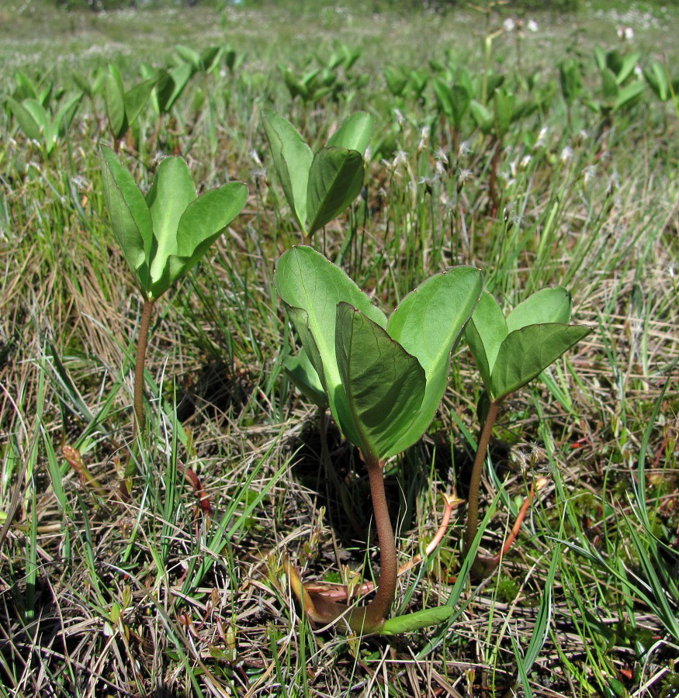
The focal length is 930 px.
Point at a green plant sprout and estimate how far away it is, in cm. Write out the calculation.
Location: (373, 392)
Edges: (339, 268), (376, 631)
Apparent span = √((376 - 339)² + (631 - 268)²) = 365 px
Physical span ≈ 14.5 cm
Distance = focal length × physical span / apparent span = 930 × 14.5 / 365 = 36.9 cm
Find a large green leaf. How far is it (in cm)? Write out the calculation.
Location: (319, 316)
Edges: (303, 247), (353, 442)
Apparent span = √((353 - 303)² + (442 - 247)²) = 201 px
Physical span ≈ 8.1 cm
Distance = focal length × physical span / apparent span = 930 × 8.1 / 201 = 37.5 cm
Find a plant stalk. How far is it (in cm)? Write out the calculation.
Location: (385, 579)
Edges: (334, 621), (383, 461)
Apparent span = √((383 - 334)² + (621 - 461)²) = 167 px
Physical span ≈ 7.1 cm
Distance = focal length × physical span / apparent span = 930 × 7.1 / 167 = 39.5 cm
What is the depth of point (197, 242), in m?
0.427
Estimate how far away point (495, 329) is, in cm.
41.0
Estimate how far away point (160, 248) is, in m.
0.447
